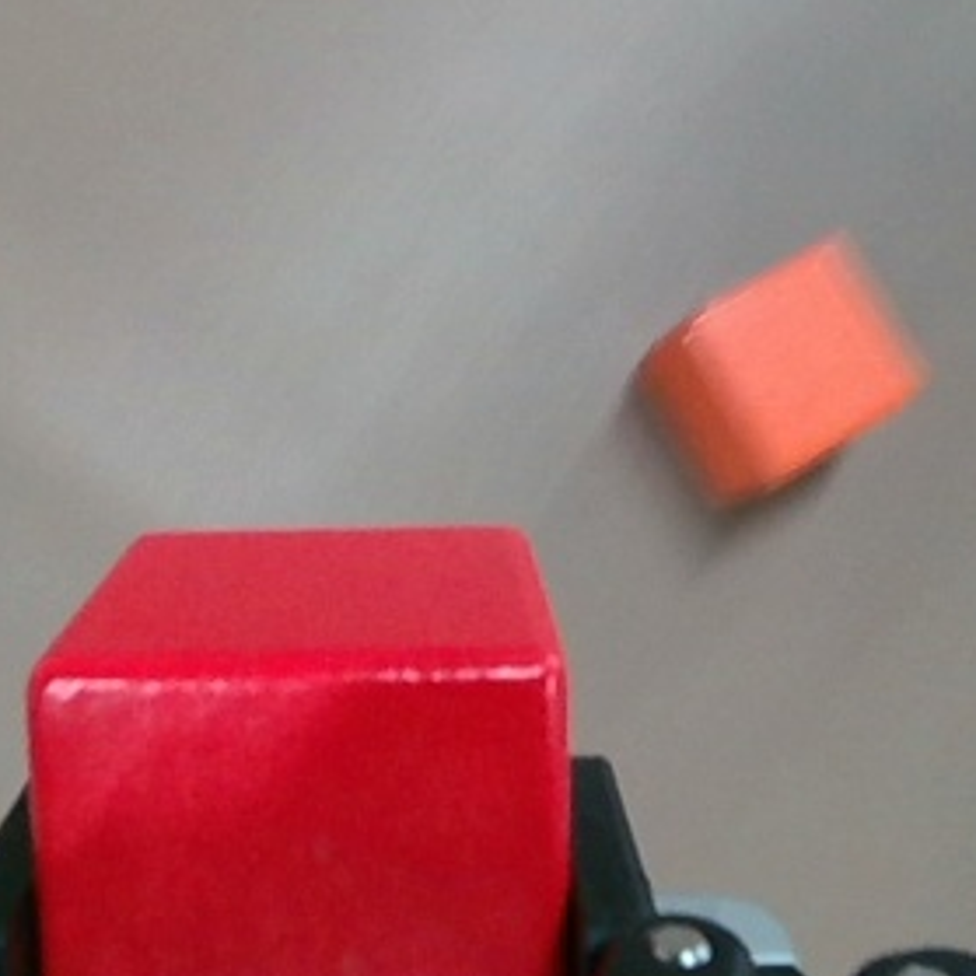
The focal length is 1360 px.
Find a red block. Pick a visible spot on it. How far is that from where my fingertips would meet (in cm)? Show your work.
Where the fingertips would meet: pixel (324, 828), depth ≈ 16.4 cm
Red block: pixel (302, 736), depth ≈ 12.5 cm
Forward = object depth - fingertip depth = 12.5 - 16.4 = -3.9 cm
Right of the fingertips ≈ 0.0 cm
Down from the fingertips ≈ -2.3 cm
Total distance = sqrt(forward^2 + right^2 + down^2) = sqrt((-3.9)^2 + 0.0^2 + (-2.3)^2) = 4.5 cm
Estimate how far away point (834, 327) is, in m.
0.379
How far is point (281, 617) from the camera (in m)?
0.137
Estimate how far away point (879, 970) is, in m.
0.109
